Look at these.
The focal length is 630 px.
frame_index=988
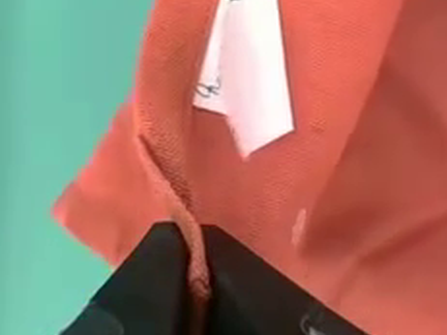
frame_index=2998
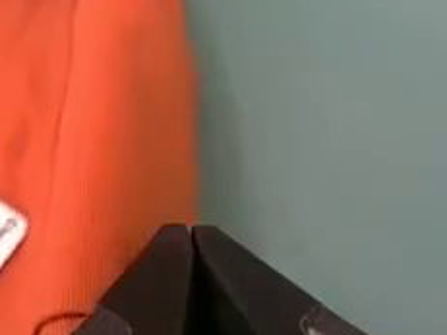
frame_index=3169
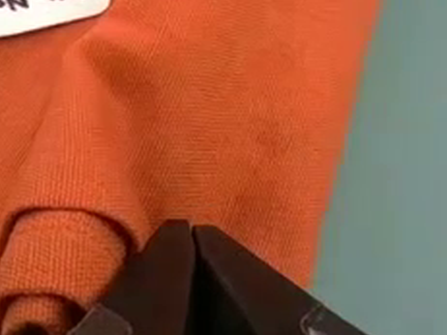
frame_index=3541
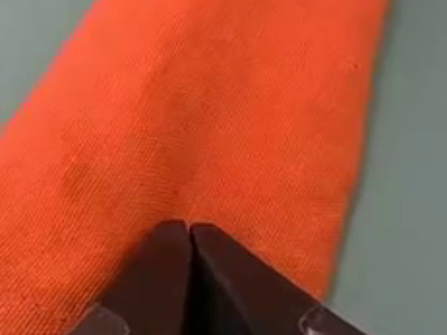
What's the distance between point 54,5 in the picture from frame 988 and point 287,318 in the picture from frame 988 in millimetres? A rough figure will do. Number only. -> 207
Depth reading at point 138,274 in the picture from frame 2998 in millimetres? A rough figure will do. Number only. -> 84
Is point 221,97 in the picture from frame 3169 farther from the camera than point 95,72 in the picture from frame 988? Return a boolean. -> False
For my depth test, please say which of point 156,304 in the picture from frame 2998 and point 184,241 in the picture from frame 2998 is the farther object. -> point 184,241 in the picture from frame 2998
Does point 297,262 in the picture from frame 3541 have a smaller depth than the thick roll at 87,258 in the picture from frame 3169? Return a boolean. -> False
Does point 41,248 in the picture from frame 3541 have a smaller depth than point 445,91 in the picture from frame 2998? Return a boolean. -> True
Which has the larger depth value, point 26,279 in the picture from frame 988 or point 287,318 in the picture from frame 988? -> point 26,279 in the picture from frame 988
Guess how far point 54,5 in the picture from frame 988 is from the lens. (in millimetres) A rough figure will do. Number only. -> 247
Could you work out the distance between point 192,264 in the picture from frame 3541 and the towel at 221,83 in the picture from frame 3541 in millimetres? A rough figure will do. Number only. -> 48
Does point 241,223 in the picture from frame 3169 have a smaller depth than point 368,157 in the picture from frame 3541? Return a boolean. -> True
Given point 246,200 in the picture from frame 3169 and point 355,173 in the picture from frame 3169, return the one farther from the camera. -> point 355,173 in the picture from frame 3169
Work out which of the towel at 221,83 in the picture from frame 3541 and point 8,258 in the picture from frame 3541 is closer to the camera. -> point 8,258 in the picture from frame 3541
